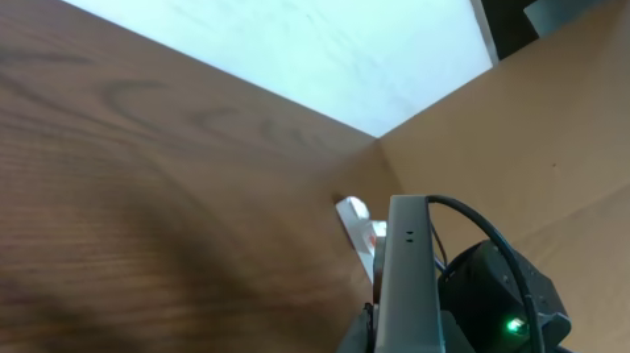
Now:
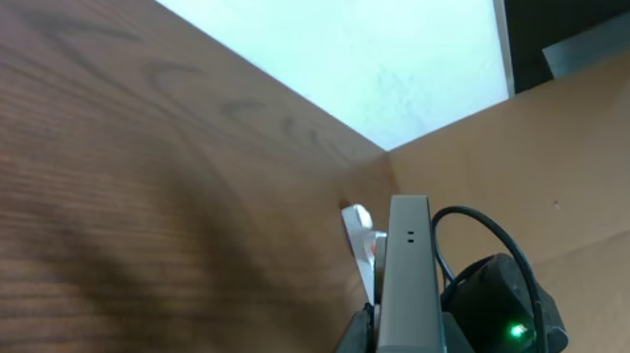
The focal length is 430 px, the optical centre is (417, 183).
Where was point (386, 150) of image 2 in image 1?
[377, 137]
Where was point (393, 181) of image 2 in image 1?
[387, 167]
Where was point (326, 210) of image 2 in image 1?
[318, 207]
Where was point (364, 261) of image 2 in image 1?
[365, 252]
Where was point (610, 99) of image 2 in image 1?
[597, 52]
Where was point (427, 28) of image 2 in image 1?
[394, 6]
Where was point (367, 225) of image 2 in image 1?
[363, 216]
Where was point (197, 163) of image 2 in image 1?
[169, 180]
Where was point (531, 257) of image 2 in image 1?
[536, 224]
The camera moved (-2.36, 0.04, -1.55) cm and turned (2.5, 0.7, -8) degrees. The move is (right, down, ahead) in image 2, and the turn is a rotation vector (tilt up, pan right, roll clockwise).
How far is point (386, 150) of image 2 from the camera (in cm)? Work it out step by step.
Match in image 1: (377, 137)
Lens distortion: small
With the camera's turn undone = (377, 137) rotated by (-2.5, -0.7, 8) degrees = (377, 150)
Disparity in x = 377 − 386 = -9 px, too small to triangulate
Depth by eye ≈ 116.3 cm
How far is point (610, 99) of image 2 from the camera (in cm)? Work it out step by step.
Match in image 1: (597, 52)
Lens distortion: small
With the camera's turn undone = (597, 52) rotated by (-2.5, -0.7, 8) degrees = (604, 98)
Disparity in x = 604 − 610 = -6 px, too small to triangulate
Depth by eye ≈ 105.0 cm
